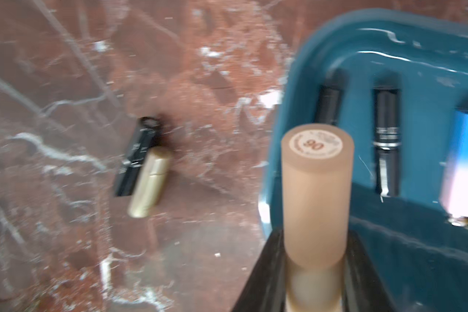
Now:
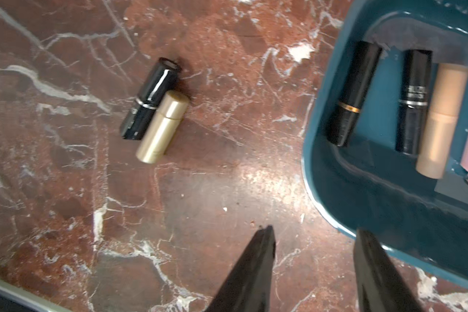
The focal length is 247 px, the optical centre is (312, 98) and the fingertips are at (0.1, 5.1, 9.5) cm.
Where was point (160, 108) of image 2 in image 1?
[144, 166]
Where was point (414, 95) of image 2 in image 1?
[386, 136]
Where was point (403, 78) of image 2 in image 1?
[374, 119]
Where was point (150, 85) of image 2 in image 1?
[133, 145]
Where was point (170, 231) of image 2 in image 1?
[169, 277]
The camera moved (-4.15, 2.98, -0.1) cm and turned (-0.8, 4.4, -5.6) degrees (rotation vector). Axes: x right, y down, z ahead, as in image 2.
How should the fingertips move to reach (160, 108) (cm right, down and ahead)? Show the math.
In image 1: (144, 166)
Lens distortion: small
Corrected for the turn = (144, 166) rotated by (0.8, -4.4, 5.6) degrees = (109, 148)
Parallax in x = 109 - 160 = -51 px
Pixels from centre = 109 - 312 = -203 px
Depth = (focal length · move right - pixels from centre · move ahead) / parallax = (247 · (-4.15) - (-203) · (-0.1)) / (-51) = (-1025.05 - 20.3) / (-51) = -1045.35 / (-51) = 20.5 cm
Right of the camera = (x - centre x) · depth / focal length = (160 - 312) · 20.5 / 247 = -12.6 cm
Down from the camera = (y - centre y) · depth / focal length = (108 - 98) · 20.5 / 247 = 0.8 cm
From the fingertips = (right, down, depth) - fingertips = (-12.6, 0.8, 20.5) - (0.1, 5.1, 9.5) = (-12.7, -4.3, 11.0) cm
Between the fingers? no
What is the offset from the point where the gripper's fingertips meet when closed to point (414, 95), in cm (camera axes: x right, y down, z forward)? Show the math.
In image 1: (386, 136)
Lens distortion: small
Corrected for the turn = (386, 136) rotated by (0.8, -4.4, 5.6) degrees = (362, 138)
Parallax in x = 362 - 414 = -52 px
Pixels from centre = 362 - 312 = 50 px
Depth = (focal length · move right - pixels from centre · move ahead) / parallax = (247 · (-4.15) - 50 · (-0.1)) / (-52) = (-1025.05 - (-5)) / (-52) = -1020.05 / (-52) = 19.6 cm
Right of the camera = (x - centre x) · depth / focal length = (414 - 312) · 19.6 / 247 = 8.1 cm
Down from the camera = (y - centre y) · depth / focal length = (95 - 98) · 19.6 / 247 = -0.2 cm
From the fingertips = (right, down, depth) - fingertips = (8.1, -0.2, 19.6) - (0.1, 5.1, 9.5) = (8.0, -5.3, 10.1) cm
Between the fingers? no
